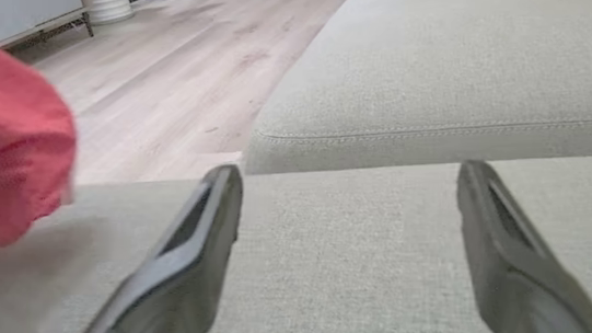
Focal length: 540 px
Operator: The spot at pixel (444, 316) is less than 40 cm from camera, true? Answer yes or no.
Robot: yes
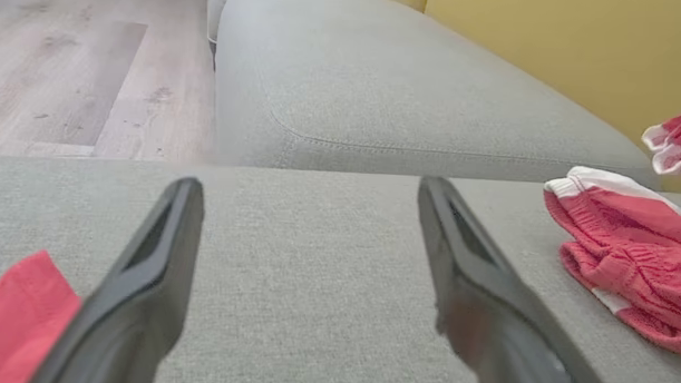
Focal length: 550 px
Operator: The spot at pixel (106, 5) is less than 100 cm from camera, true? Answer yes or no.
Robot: no
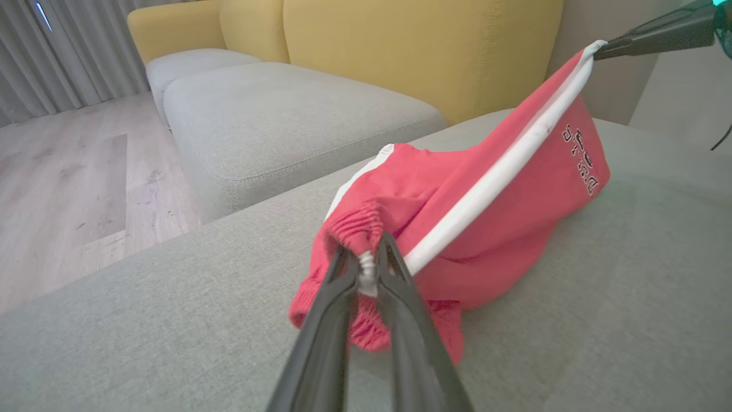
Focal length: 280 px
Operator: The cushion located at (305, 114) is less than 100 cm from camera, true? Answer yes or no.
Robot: yes
